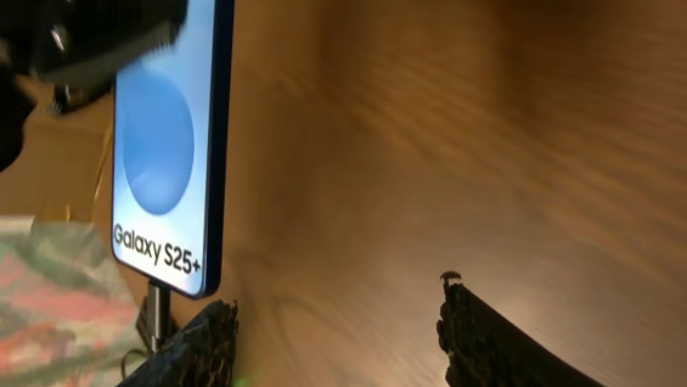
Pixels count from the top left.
Relative to the camera, the spot at (609, 195) sits at a depth of 25.4 centimetres.
Along the camera's viewing axis, the spot at (518, 74) is 29.2 centimetres out.
Seen from the camera, the spot at (529, 89) lies at a depth of 28.7 centimetres.
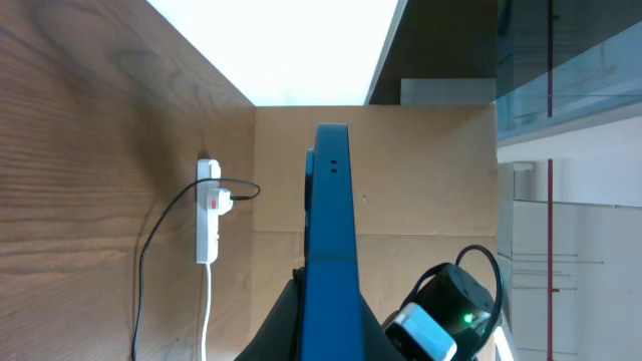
Relative to the camera, the spot at (483, 143) sits at a depth of 101.4 centimetres.
Along the camera's viewing axis, the spot at (544, 185) is 295.6 centimetres out.
Seen from the camera, the spot at (61, 212) lies at a depth of 32.1 centimetres.
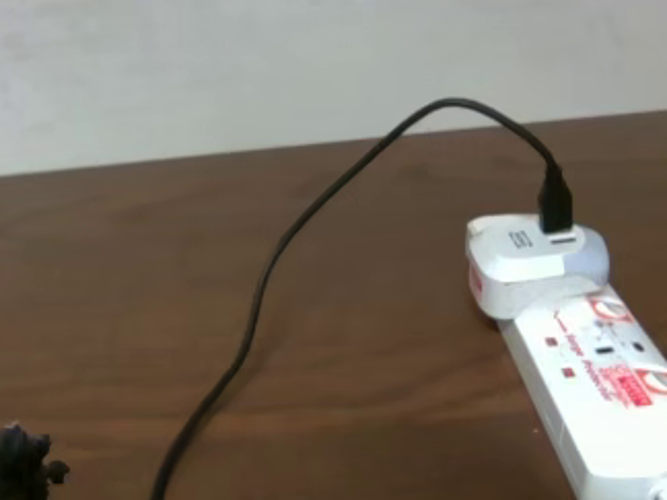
Relative to the camera, the spot at (52, 346) sits at a depth of 39.8 centimetres.
Along the camera's viewing axis, the spot at (635, 159) is 53.2 centimetres out.
Seen from the camera, the spot at (324, 301) lies at a depth of 41.0 centimetres.
